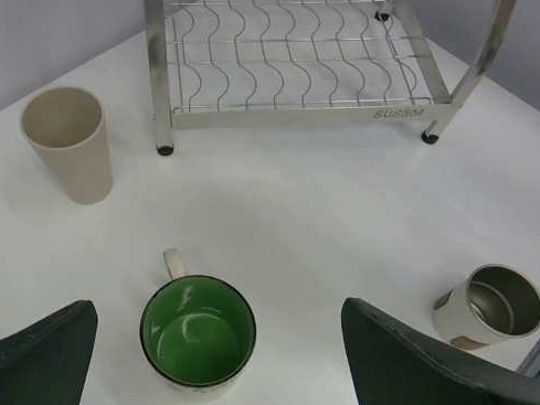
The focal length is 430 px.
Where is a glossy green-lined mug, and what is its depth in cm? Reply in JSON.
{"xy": [198, 324], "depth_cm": 47.9}
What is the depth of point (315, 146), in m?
0.603
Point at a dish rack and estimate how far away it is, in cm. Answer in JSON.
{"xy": [242, 57], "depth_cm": 67.2}
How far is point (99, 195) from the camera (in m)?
0.542
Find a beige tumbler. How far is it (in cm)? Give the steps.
Pixel: (62, 121)
Endpoints: (43, 92), (111, 187)
Size in pixels = √((111 - 43)² + (187 - 92)²) = 117 px
Real size ≈ 13.3 cm
Distance = focal length × real size / size in pixels = 430 × 13.3 / 117 = 48.9 cm
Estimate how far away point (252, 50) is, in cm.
68.0
